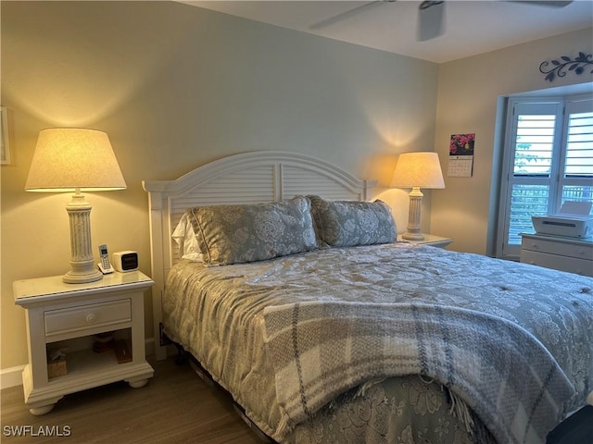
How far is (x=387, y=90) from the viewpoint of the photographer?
3.75 meters

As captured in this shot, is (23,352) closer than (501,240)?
Yes

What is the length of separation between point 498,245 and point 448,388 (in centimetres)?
309

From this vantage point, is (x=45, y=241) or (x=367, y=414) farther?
(x=45, y=241)

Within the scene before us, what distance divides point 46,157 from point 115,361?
117 cm

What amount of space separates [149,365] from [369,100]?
2.79m

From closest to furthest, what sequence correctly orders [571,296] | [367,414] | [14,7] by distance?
1. [367,414]
2. [571,296]
3. [14,7]

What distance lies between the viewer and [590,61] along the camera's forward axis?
3.01m

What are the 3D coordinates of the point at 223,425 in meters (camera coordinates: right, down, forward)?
(-0.35, 1.00, 1.95)

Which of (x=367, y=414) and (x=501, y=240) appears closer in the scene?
(x=367, y=414)

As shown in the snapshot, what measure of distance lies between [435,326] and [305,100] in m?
2.41

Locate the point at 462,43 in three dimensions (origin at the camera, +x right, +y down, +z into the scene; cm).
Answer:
(143, -154, 345)

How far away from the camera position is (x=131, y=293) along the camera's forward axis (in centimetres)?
221

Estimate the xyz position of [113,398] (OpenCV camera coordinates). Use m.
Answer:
(-1.00, 0.96, 2.18)

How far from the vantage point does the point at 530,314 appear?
152cm

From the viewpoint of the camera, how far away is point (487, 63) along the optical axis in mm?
3674

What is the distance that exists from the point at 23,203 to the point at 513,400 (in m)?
2.51

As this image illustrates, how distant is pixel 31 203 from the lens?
2266 mm

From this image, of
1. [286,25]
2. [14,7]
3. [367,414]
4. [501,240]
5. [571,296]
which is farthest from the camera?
[501,240]

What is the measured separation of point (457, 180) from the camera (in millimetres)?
4043

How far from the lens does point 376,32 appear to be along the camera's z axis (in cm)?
319

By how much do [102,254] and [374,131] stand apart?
2.53 meters

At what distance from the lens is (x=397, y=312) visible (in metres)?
1.36
